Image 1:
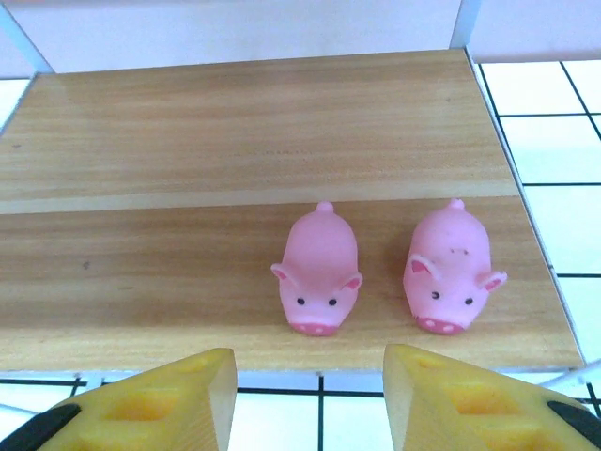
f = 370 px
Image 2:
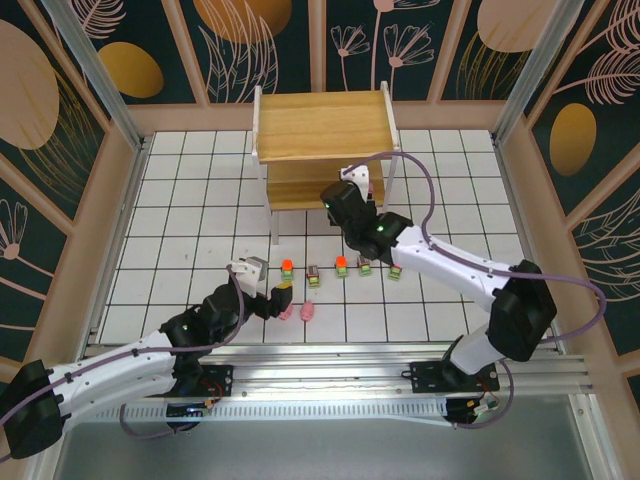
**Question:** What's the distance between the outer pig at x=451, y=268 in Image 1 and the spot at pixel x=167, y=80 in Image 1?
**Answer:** 0.210 m.

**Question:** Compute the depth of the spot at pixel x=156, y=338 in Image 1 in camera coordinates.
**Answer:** 0.150 m.

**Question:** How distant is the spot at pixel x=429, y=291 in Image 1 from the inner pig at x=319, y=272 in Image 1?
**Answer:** 0.039 m.

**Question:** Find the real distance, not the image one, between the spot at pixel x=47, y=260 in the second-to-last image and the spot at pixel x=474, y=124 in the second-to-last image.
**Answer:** 0.228 m.

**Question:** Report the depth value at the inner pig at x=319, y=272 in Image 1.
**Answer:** 0.134 m.

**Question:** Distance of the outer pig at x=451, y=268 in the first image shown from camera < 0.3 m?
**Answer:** Yep.

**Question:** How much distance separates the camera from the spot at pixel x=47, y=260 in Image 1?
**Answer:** 0.174 m.

